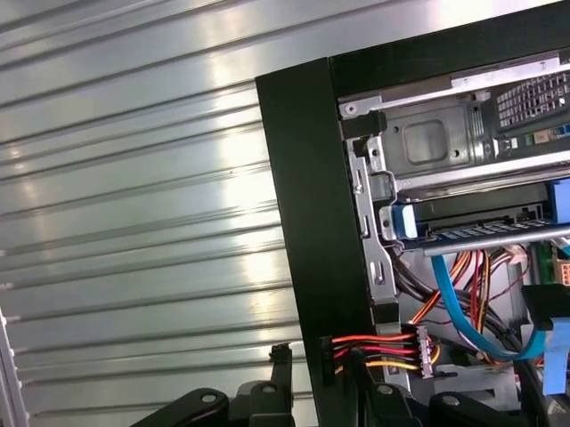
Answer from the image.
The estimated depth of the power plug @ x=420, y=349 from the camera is 16.8 centimetres.
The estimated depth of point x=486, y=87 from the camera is 15.9 centimetres.
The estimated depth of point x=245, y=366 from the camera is 37.2 centimetres.
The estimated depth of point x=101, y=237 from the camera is 38.1 centimetres.
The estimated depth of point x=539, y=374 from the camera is 26.7 centimetres.
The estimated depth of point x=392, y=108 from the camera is 16.9 centimetres.
